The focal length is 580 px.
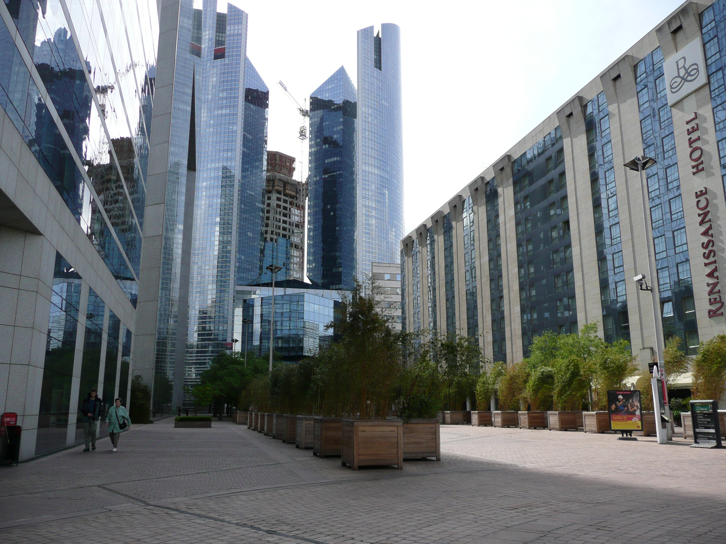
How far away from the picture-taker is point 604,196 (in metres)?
48.1

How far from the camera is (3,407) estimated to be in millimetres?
13625

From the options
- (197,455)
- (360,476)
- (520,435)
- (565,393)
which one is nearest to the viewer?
(360,476)

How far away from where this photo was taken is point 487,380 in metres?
48.1

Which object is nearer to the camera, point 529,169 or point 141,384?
point 141,384

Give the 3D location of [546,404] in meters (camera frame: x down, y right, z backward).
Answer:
(9.10, 12.63, -39.94)

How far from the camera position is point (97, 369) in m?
24.3

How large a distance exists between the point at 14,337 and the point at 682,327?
39809 mm

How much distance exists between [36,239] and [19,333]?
7.98ft

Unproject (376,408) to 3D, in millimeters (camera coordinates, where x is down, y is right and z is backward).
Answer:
(3665, 364, -15578)

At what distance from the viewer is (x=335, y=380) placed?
63.1 feet

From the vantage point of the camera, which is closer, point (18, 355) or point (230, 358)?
point (18, 355)

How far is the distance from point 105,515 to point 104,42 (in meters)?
22.0

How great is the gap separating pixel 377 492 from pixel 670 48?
43631 mm

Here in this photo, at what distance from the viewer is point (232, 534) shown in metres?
6.25

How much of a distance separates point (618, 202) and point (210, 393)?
1647 inches

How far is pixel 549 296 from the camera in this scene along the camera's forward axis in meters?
55.8

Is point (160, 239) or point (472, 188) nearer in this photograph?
point (160, 239)

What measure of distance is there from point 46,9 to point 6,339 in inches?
334

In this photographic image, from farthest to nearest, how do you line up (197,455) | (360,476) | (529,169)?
1. (529,169)
2. (197,455)
3. (360,476)

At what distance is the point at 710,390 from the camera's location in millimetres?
27719

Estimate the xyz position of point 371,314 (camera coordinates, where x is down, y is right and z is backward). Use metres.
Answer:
(1.08, 0.22, -14.62)

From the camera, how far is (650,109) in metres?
43.5
